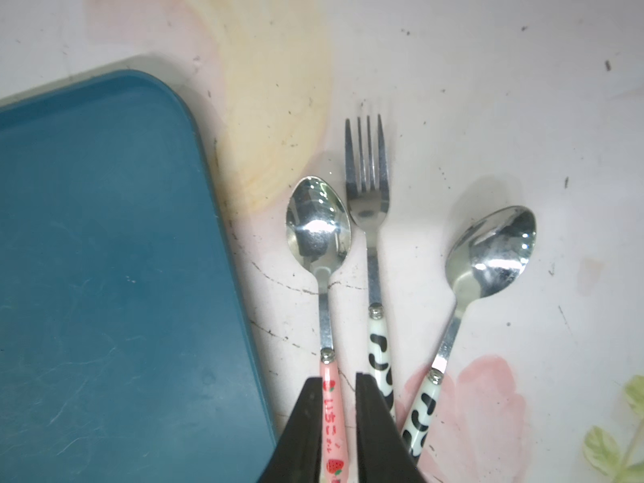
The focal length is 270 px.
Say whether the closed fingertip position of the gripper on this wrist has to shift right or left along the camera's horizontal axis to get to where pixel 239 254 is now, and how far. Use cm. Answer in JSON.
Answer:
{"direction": "left", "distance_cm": 5.4}

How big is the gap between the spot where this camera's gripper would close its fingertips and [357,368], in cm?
7.4

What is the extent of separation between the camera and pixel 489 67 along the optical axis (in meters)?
0.130

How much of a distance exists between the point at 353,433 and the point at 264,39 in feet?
0.726

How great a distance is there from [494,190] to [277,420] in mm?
184

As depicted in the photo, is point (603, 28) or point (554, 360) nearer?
point (603, 28)

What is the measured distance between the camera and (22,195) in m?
0.175

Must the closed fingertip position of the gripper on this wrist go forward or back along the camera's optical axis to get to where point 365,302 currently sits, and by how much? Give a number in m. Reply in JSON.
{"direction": "forward", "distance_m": 0.062}

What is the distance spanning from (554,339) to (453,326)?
0.183ft

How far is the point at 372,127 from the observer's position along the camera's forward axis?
142mm

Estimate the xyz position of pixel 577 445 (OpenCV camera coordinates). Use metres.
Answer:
(0.150, 0.111, 0.152)

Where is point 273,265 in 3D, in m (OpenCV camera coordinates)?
(-0.028, 0.013, 0.162)

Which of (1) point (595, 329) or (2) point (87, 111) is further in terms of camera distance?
(2) point (87, 111)

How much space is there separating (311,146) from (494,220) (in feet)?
0.325

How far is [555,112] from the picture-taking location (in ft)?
0.421

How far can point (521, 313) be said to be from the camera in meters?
0.145

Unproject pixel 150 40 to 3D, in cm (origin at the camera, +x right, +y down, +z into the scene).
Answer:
(-9.3, -10.3, 15.2)

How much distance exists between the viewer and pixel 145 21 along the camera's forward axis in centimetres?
15.1

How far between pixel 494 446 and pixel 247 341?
159mm

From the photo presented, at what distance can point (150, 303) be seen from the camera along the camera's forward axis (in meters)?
0.175

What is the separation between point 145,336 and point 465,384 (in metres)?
0.199

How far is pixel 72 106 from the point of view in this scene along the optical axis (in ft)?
0.526

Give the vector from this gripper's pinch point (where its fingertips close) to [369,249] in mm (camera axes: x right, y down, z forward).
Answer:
(21, -45, 53)

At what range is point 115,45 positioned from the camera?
0.155 m
